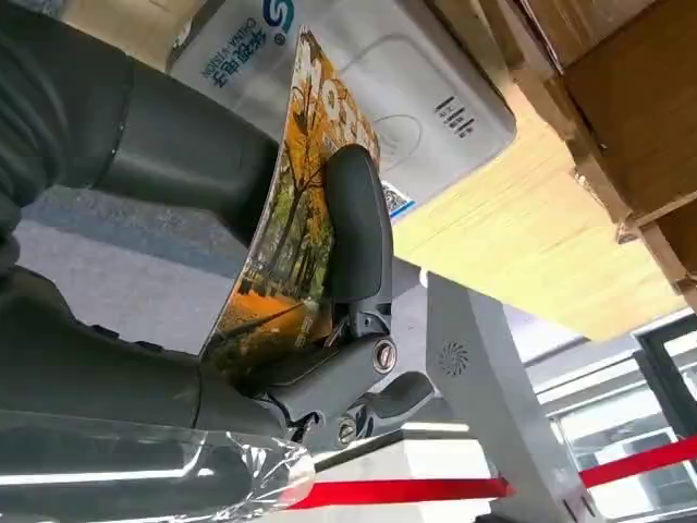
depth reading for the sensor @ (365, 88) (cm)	16.0
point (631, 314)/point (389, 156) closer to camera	point (389, 156)
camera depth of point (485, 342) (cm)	122.8
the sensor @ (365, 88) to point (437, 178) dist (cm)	6.0
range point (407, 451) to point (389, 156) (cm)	272.3
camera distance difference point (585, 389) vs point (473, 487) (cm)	248.6
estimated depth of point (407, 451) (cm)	265.0
